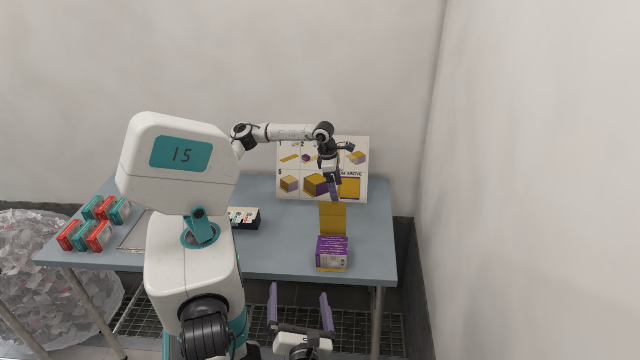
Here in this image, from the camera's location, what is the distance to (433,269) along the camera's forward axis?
1452 mm

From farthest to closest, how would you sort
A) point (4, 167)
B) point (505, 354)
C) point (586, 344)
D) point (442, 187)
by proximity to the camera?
point (4, 167), point (442, 187), point (505, 354), point (586, 344)

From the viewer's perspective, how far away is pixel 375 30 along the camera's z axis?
1.448 m

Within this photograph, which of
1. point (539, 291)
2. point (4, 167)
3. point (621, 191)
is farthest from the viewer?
point (4, 167)

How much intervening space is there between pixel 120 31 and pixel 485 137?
1.485m

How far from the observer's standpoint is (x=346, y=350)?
205.9 cm

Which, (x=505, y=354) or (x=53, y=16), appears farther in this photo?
(x=53, y=16)

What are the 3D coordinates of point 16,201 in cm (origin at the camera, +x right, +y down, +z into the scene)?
(-180.5, 12.8, 221.2)

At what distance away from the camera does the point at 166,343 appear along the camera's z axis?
1.176 meters

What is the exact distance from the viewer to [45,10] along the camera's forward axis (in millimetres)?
1529

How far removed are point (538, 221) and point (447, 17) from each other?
97.9cm

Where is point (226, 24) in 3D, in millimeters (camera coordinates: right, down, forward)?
(-375, -623, 1490)

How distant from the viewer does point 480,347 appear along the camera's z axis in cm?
89.3

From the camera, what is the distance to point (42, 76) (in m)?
1.710

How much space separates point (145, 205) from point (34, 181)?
181.9cm

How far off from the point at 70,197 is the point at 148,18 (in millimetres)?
1247

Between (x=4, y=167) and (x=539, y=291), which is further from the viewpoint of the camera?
(x=4, y=167)

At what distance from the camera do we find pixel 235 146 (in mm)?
1281

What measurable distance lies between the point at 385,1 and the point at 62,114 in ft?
5.264

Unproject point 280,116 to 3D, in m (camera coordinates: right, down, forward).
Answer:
(-0.182, -0.292, 1.710)

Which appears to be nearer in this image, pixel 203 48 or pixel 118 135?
pixel 203 48

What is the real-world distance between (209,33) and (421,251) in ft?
4.350

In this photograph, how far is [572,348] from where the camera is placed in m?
0.520
